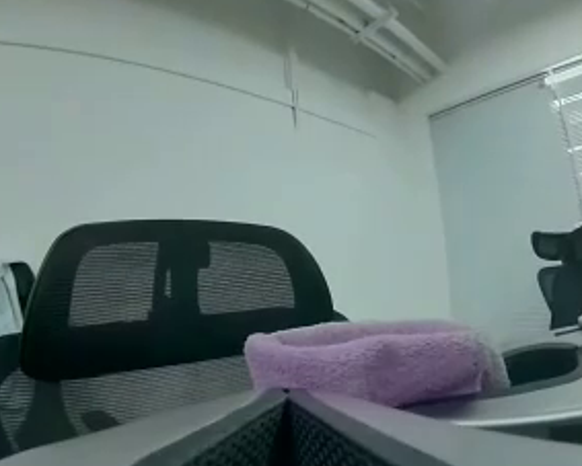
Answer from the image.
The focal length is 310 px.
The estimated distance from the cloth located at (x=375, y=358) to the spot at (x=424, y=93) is 299.6 cm.
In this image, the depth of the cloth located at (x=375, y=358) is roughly 10.9 cm.
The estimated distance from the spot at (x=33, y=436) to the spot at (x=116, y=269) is 20.9 cm.
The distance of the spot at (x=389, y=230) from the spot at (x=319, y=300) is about 210.1 cm.
